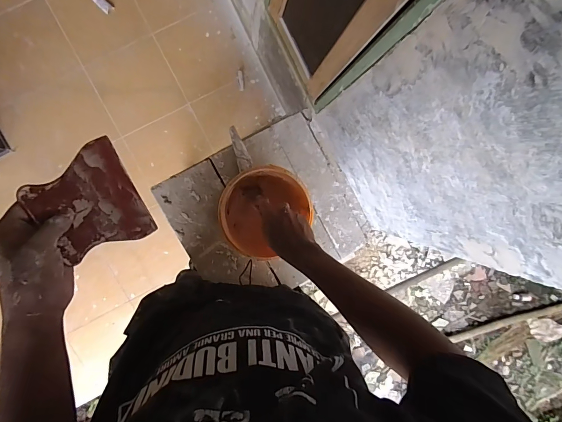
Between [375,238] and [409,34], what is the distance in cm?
144.1

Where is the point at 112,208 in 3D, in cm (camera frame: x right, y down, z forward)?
(-19.3, -0.3, 37.6)

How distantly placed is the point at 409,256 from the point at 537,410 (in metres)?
1.301

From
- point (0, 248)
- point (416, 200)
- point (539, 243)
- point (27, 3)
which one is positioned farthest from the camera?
point (27, 3)

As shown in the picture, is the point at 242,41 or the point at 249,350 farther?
the point at 242,41

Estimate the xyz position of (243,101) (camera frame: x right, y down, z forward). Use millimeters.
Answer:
(-204, -586, 1794)

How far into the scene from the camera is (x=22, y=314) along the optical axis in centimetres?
28.9

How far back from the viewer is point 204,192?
2.381ft

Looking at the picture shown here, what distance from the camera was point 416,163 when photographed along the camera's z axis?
0.883 m

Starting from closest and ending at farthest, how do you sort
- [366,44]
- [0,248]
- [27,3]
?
[0,248] → [366,44] → [27,3]

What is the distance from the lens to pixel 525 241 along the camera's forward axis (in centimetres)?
66.9

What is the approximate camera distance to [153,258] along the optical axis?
180.4 centimetres

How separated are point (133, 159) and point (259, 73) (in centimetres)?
79.6

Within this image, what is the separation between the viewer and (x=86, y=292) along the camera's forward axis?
5.600ft

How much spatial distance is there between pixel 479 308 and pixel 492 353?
0.293m

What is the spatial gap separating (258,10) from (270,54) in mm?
192

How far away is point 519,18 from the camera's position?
469 mm

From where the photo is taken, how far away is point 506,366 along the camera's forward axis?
2176mm

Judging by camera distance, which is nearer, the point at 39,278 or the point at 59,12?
the point at 39,278

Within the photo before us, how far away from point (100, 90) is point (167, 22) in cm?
49.3

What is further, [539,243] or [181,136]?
[181,136]

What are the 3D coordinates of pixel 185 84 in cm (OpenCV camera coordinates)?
(-50.6, -66.4, 174.0)

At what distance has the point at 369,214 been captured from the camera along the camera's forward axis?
1.379 metres
